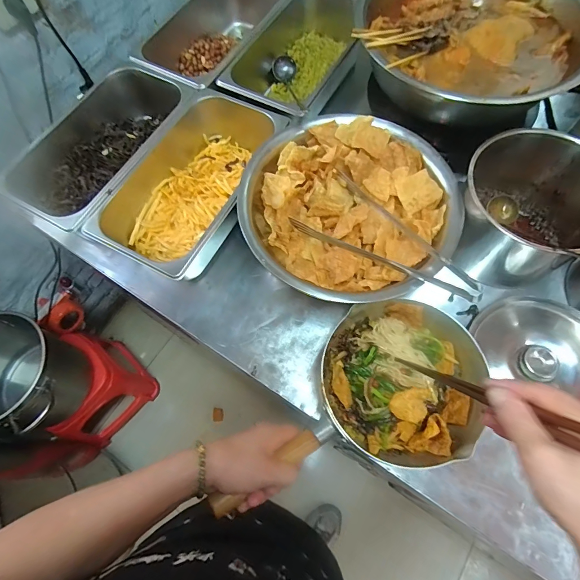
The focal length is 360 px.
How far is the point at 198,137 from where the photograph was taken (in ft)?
2.078

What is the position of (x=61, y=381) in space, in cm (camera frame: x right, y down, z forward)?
(-64.3, 25.8, 98.3)

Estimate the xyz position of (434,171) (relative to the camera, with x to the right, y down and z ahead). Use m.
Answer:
(0.217, -0.178, 0.544)

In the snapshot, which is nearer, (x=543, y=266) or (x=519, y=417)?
(x=519, y=417)

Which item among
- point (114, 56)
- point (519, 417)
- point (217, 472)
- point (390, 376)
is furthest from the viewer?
point (114, 56)

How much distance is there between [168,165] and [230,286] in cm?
23.7

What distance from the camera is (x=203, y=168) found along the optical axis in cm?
63.0

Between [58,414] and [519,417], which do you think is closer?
[519,417]

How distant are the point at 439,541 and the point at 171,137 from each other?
131.8 cm

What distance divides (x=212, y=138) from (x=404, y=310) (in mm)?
457

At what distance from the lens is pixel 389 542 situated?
116.0 centimetres

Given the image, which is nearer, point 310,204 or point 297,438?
point 297,438

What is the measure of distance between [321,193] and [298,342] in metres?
0.241

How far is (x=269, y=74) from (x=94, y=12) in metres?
0.438

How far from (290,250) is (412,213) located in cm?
19.0

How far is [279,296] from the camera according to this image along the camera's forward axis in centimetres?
56.2

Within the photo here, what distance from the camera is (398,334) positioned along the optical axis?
496mm

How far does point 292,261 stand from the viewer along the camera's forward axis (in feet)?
1.779

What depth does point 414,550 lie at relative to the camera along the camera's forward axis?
1117mm

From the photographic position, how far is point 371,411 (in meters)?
0.462

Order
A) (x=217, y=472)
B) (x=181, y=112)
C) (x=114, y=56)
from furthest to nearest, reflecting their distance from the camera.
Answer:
(x=114, y=56) → (x=181, y=112) → (x=217, y=472)

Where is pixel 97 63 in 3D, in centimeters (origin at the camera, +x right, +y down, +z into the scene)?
(-46.1, -54.1, 85.0)

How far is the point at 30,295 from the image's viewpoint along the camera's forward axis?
97.6 centimetres
